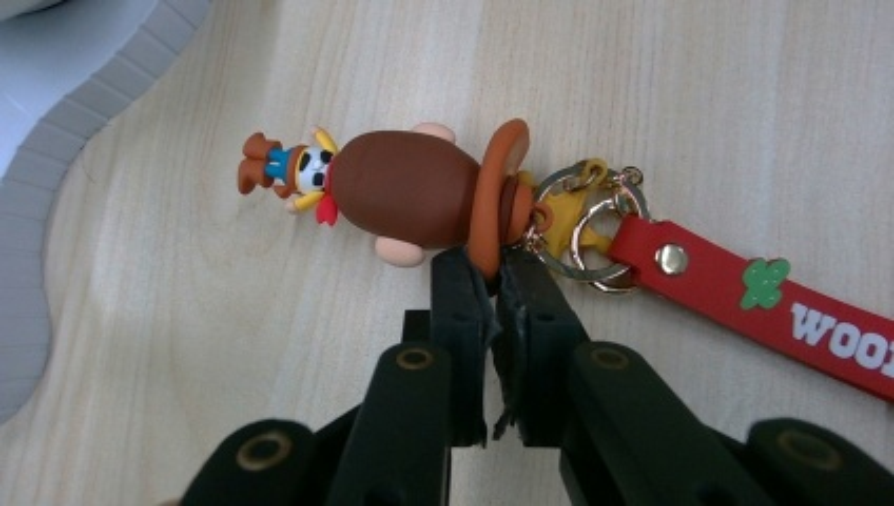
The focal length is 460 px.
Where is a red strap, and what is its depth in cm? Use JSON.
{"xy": [768, 306], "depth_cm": 10.0}
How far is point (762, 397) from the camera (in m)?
0.107
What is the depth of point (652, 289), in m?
0.104
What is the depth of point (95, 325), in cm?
13.6
